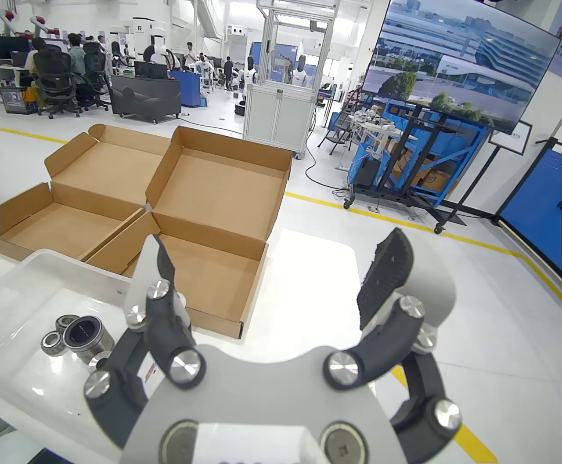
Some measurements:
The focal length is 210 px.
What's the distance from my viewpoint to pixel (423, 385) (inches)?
Pixel (423, 385) sits about 2.5 inches away.
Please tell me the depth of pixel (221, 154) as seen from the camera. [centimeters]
56.0 centimeters or so.
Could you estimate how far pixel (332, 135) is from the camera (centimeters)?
I'd say 317.8 centimeters.
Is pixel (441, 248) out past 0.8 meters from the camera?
Yes.
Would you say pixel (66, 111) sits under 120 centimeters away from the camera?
No.
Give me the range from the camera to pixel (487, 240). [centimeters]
175.6 centimeters.
